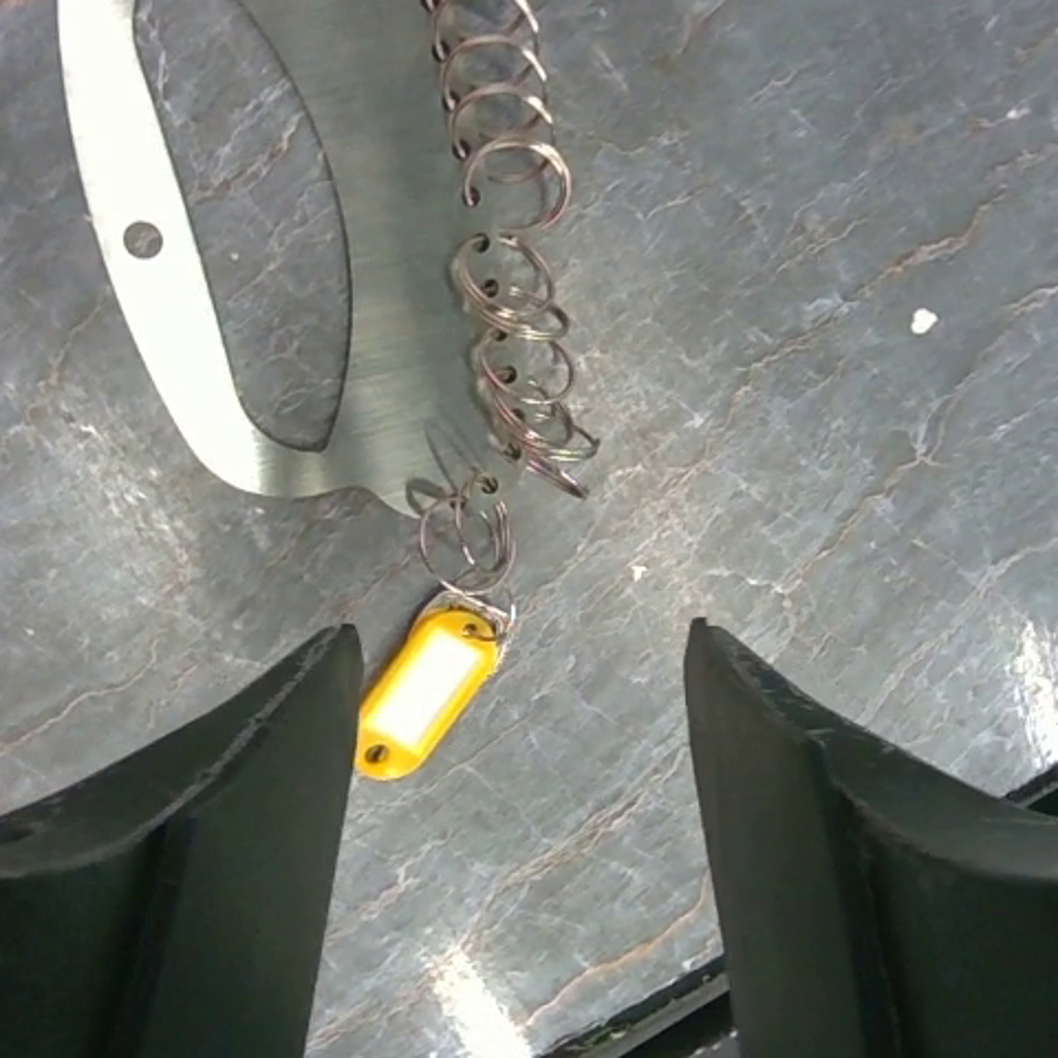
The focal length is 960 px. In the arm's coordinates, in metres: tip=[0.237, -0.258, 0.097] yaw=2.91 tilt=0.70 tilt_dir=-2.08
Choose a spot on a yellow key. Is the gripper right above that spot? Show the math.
Yellow key: pixel (437, 673)
Where the gripper would land: (446, 536)
Offset right in the picture ≈ -0.004 m
Offset up in the picture ≈ -0.033 m
Picture right, in the arm's axes = (cos(yaw), sin(yaw)) = (cos(2.91), sin(2.91)) = (-0.973, 0.230)
Picture up, in the arm's axes = (-sin(yaw), cos(yaw)) = (-0.230, -0.973)
Move = offset right · picture right + offset up · picture up = -0.004 · (-0.973, 0.230) + (-0.033) · (-0.230, -0.973) = (0.011, 0.031) m
Target = tip + move = (0.237, -0.258) + (0.011, 0.031) = (0.248, -0.227) m
Length of the move = √(0.011² + 0.031²) = 0.033 m
Lined up (within 0.02 m)? 0.033 ≥ 0.02, so no
